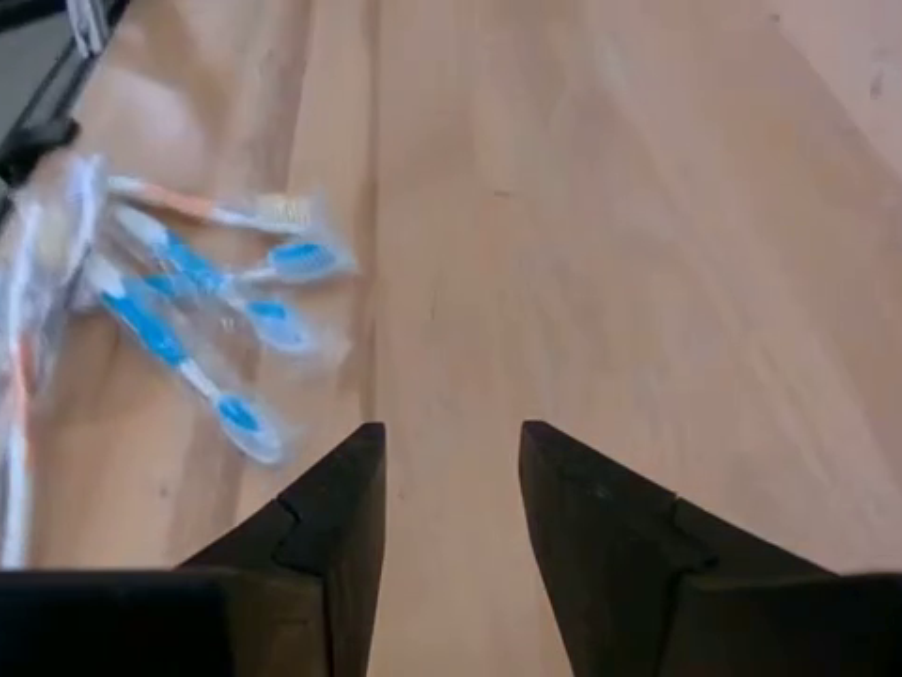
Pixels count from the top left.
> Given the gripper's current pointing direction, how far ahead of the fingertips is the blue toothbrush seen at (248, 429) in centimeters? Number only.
9.5
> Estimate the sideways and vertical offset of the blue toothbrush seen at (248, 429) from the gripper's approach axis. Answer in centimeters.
left by 6.2, down by 5.0
